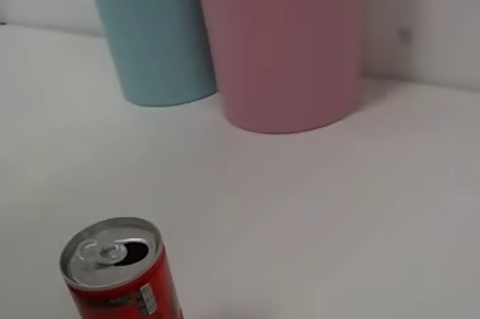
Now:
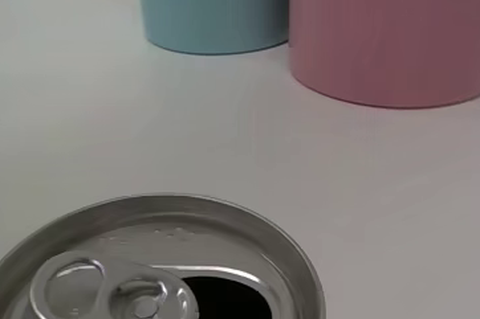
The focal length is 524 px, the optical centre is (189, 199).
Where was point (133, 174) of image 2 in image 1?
[120, 200]
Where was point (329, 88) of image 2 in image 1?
[245, 124]
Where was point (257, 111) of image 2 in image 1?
[199, 147]
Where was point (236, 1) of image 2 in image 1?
[180, 68]
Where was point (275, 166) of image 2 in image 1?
[207, 184]
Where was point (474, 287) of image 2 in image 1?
[309, 242]
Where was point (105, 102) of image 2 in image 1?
[98, 152]
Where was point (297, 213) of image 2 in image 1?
[218, 212]
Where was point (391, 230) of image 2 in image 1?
[270, 216]
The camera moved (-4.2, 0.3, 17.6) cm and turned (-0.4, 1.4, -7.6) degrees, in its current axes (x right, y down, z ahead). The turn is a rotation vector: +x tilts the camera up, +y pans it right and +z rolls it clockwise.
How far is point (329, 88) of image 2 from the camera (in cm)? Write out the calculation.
In image 1: (245, 124)
Lens distortion: small
Corrected for the turn = (245, 124) rotated by (0.4, -1.4, 7.6) degrees = (242, 128)
Shift in x = 242 − 329 = -87 px
Pixels from centre = 242 − 189 = 53 px
Depth = (focal length × move right − pixels from centre × move ahead) / shift = (524 × (-4.2) − 53 × 17.6) / (-87) = (-2200.8 − 932.8) / (-87) = -3133.6 / (-87) = 36.0 cm
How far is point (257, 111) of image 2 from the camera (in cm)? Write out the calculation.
In image 1: (199, 147)
Lens distortion: small
Corrected for the turn = (199, 147) rotated by (0.4, -1.4, 7.6) degrees = (193, 144)
Shift in x = 193 − 257 = -64 px
Pixels from centre = 193 − 189 = 4 px
Depth = (focal length × move right − pixels from centre × move ahead) / shift = (524 × (-4.2) − 4 × 17.6) / (-64) = (-2200.8 − 70.4) / (-64) = -2271.2 / (-64) = 35.5 cm
